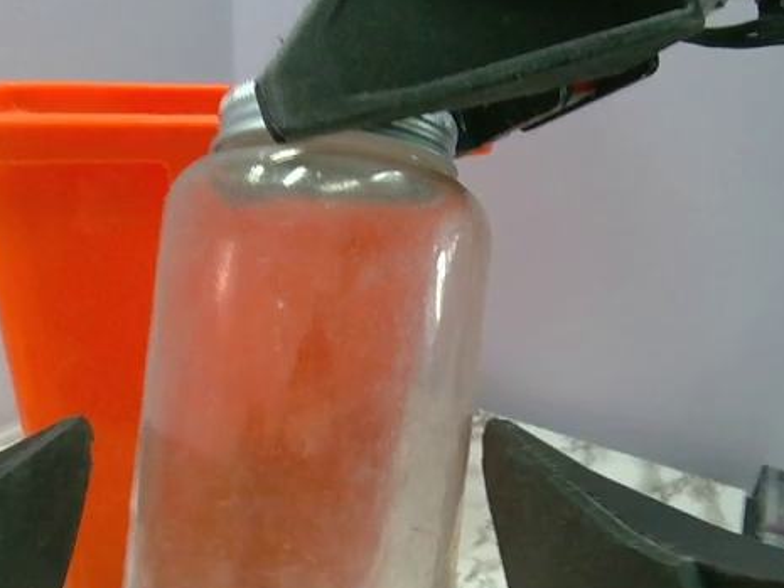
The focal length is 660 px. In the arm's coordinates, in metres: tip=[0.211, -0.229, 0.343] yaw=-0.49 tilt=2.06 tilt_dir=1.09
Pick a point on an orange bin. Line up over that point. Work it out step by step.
Orange bin: pixel (71, 162)
Going straight down, the gripper lands at: (285, 435)
Error right in the picture ≈ -0.103 m
Error up in the picture ≈ 0.174 m
Picture right, in the arm's axes = (cos(yaw), sin(yaw)) = (cos(-0.49), sin(-0.49)) = (0.882, -0.471)
Picture up, in the arm's axes = (-sin(yaw), cos(yaw)) = (0.471, 0.882)
Move = error right × picture right + error up × picture up = -0.103 × (0.882, -0.471) + 0.174 × (0.471, 0.882) = (-0.009, 0.202) m
New position = tip + move = (0.211, -0.229) + (-0.009, 0.202) = (0.202, -0.027) m
Length of the move = √((-0.009)² + 0.202²) = 0.202 m
Lined up already (within 0.02 m)? 0.202 ≥ 0.02, so no
